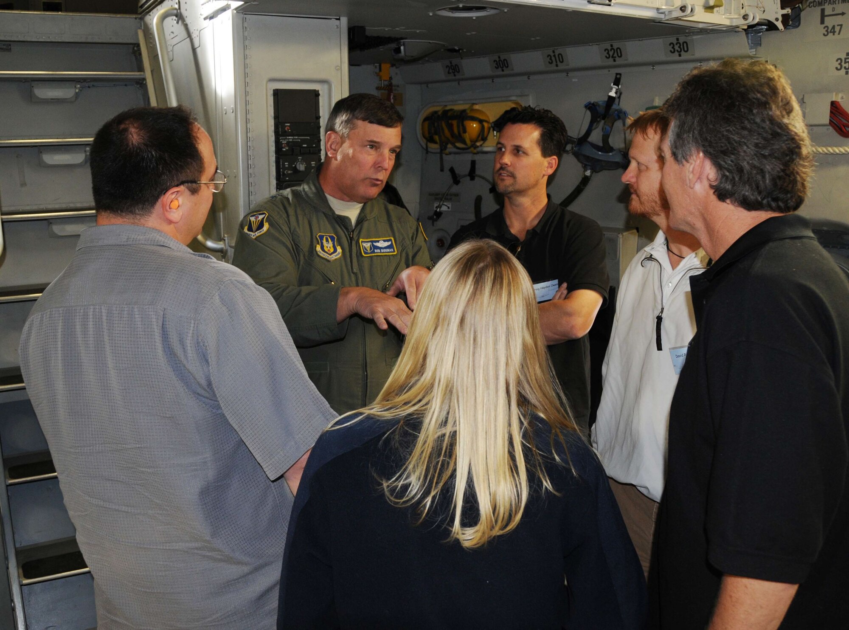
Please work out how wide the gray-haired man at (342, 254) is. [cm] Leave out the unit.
48
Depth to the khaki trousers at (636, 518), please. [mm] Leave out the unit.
2536
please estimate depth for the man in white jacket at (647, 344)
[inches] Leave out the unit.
97
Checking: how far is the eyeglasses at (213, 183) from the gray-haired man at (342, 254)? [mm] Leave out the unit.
623
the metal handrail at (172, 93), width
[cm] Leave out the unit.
3
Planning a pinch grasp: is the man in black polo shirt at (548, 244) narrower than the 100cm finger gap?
Yes.
